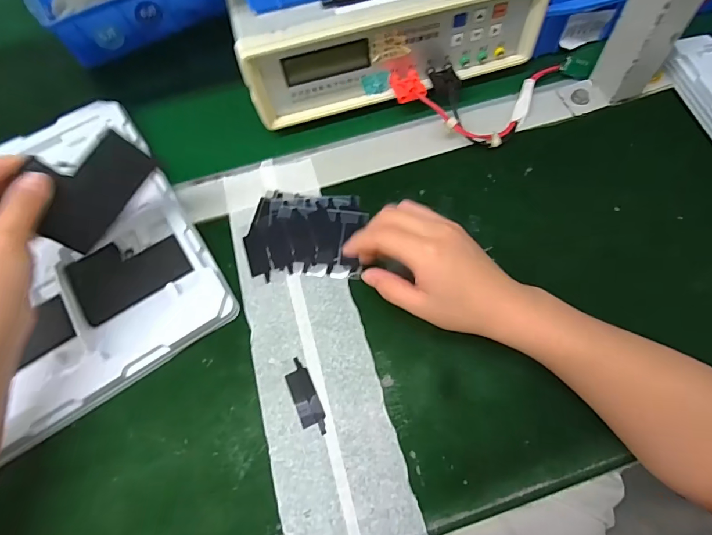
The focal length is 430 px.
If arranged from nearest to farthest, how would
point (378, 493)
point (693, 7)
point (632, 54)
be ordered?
point (378, 493)
point (693, 7)
point (632, 54)

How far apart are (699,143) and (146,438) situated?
0.55 meters

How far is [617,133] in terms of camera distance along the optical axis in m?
0.40

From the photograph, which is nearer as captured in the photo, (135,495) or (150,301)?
(135,495)

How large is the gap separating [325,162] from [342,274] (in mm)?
124

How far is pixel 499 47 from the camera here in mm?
421

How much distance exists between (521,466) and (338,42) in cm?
37.1

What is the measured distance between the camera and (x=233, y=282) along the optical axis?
0.38 m

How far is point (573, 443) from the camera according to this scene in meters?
0.30

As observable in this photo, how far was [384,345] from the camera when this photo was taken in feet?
1.13

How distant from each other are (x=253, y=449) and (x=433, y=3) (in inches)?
15.57

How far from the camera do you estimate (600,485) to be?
47.8 cm

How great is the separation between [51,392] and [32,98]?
14.32 inches

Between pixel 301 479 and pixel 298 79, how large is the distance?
1.105 feet

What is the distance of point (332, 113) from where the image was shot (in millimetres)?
437

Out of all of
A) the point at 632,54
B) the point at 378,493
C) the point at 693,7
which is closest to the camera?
the point at 378,493

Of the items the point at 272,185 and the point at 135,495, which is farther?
the point at 272,185

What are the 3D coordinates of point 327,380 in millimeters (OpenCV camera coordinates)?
(-21, 88, 336)

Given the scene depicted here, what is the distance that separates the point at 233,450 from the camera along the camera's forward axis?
32.0 centimetres

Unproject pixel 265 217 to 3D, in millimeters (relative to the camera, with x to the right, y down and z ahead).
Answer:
(-83, -46, 402)

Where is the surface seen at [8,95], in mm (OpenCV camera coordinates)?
(-394, -196, 508)

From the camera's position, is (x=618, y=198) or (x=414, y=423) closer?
(x=414, y=423)

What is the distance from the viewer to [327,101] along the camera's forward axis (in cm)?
42.5
